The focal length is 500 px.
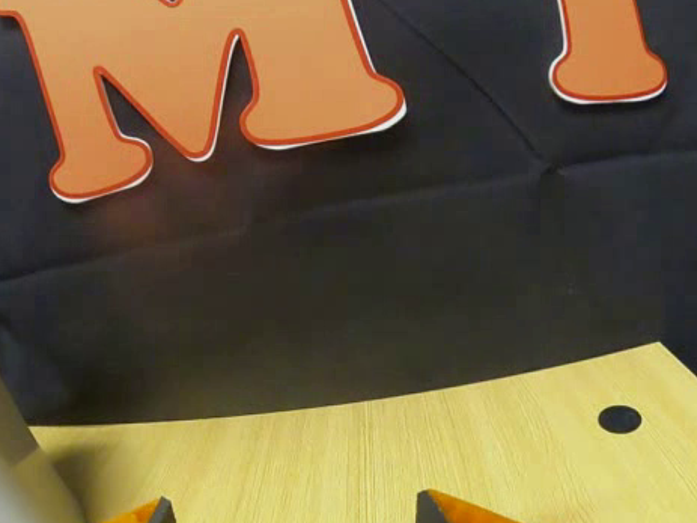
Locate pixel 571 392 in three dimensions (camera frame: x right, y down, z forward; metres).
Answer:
(0.318, 0.198, 0.609)

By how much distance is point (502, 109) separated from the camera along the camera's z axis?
49.4 cm

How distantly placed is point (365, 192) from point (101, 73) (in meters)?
0.327

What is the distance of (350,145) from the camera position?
0.504 metres

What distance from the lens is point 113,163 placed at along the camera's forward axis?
0.491m

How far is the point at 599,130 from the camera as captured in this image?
19.89 inches

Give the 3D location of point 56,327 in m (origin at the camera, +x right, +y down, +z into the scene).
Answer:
(-0.407, 0.102, 0.587)

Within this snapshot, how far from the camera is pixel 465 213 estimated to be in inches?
21.55

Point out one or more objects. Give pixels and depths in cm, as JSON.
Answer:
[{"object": "wooden table", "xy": [366, 495], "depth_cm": 50.9}]

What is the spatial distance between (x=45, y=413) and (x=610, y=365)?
0.910m

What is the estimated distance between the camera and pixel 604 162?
20.59 inches

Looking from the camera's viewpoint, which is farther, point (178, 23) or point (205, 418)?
point (205, 418)

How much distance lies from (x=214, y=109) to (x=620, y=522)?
2.157ft

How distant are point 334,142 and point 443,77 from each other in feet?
0.467

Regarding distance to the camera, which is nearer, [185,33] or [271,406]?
[185,33]

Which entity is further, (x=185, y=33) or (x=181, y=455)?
(x=181, y=455)

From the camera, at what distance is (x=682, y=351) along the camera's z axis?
0.662 m

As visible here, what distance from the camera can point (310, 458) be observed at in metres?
0.583
